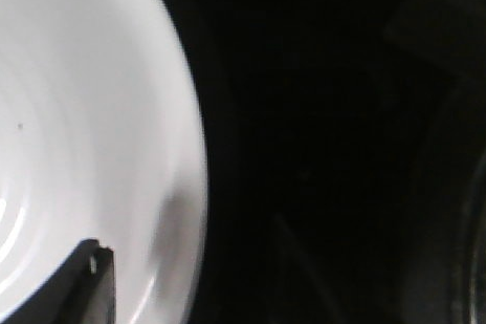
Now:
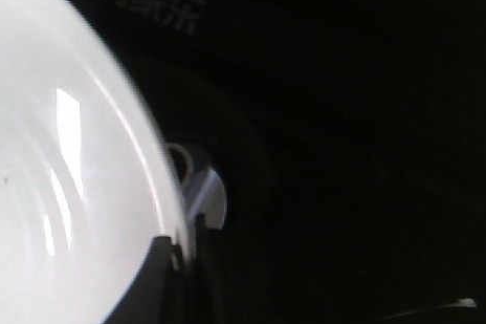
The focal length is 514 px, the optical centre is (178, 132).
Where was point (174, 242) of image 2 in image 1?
on the gripper
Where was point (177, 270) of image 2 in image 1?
on the gripper
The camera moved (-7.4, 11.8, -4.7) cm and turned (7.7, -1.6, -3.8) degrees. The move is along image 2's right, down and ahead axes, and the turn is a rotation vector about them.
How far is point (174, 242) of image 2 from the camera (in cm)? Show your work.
Same point in image 1: it moves with the camera, so can't triangulate
Estimated depth ≈ 10.8 cm
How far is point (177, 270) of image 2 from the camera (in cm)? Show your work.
Same point in image 1: it moves with the camera, so can't triangulate
Estimated depth ≈ 9.5 cm
